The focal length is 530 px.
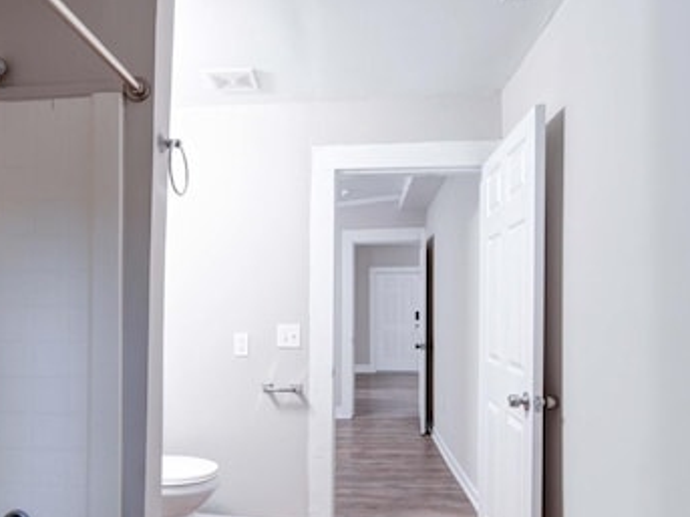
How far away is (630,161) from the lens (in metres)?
1.56

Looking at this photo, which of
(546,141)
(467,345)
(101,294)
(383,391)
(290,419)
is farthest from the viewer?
(383,391)

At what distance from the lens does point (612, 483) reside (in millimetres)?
1574

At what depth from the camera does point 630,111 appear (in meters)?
1.57

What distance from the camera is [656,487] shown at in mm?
1350

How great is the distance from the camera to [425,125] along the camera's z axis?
2.87 metres

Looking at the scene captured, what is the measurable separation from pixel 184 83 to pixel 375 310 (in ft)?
21.3

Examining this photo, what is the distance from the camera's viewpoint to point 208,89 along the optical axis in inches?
106

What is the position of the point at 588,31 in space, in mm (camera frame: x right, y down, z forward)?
(756, -705, 1858)

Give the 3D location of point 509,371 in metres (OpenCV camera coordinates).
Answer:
(0.67, 0.48, 2.25)

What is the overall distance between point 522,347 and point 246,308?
4.62 ft

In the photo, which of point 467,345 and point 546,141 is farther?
point 467,345

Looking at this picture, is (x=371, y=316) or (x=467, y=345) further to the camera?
(x=371, y=316)

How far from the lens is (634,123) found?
1.54m

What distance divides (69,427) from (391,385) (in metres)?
6.91

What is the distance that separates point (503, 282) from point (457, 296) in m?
1.96

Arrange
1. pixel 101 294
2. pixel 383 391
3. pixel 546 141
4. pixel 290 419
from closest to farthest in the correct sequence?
pixel 101 294 → pixel 546 141 → pixel 290 419 → pixel 383 391

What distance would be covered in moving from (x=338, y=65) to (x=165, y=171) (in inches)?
46.5

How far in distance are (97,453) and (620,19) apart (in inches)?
74.5

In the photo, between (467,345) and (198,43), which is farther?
(467,345)

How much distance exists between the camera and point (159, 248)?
1.50m

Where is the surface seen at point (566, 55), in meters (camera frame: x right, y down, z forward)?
(0.76, -0.69, 2.03)

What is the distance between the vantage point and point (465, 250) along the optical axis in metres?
4.05
